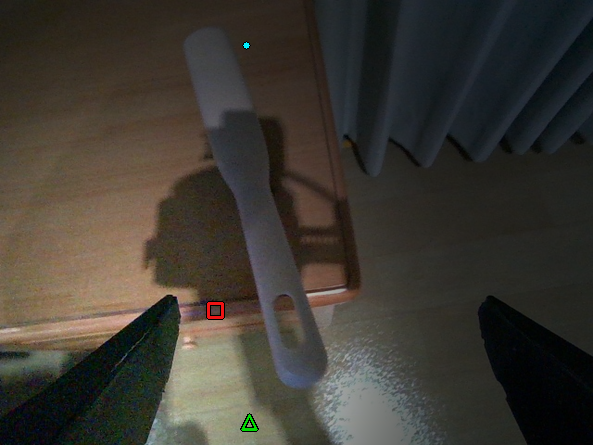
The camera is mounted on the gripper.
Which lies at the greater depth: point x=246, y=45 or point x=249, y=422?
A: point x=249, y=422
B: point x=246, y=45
A: point x=249, y=422
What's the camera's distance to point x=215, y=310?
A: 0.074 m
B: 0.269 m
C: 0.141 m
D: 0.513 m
B: 0.269 m
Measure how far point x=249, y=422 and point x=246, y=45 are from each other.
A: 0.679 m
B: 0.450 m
A: 0.679 m
